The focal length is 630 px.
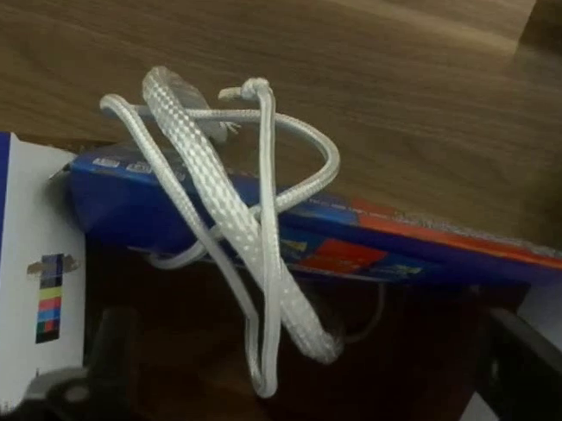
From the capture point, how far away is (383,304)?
0.49m

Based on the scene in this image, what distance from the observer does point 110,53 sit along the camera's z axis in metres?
0.47

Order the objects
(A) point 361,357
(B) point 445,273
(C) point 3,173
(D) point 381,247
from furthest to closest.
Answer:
(A) point 361,357
(B) point 445,273
(D) point 381,247
(C) point 3,173

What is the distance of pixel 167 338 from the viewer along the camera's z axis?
0.48 metres

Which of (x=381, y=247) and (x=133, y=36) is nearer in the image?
(x=381, y=247)

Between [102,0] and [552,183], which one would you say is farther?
[552,183]

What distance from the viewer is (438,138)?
494mm

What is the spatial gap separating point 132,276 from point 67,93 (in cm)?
14.8

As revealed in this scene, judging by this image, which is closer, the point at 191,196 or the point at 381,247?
the point at 191,196

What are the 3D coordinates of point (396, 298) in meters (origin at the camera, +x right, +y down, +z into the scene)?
(0.086, 0.067, 0.495)

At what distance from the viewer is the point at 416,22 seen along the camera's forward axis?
48.5cm

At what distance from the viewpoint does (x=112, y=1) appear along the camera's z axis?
1.518 feet

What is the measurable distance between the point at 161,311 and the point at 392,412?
192mm

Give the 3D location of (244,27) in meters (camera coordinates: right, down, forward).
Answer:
(-0.028, -0.134, 0.474)

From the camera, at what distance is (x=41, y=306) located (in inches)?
10.46

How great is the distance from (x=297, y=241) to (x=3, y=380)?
13.8cm

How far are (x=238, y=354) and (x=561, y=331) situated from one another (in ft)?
0.81

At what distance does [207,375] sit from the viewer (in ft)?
1.61

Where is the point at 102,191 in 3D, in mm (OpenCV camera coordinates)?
(-74, -8, 256)

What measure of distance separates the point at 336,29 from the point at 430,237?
0.839ft

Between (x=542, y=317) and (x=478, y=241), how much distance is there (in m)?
0.08

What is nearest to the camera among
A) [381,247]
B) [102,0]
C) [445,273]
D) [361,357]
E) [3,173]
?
[3,173]

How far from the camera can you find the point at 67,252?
27.9cm
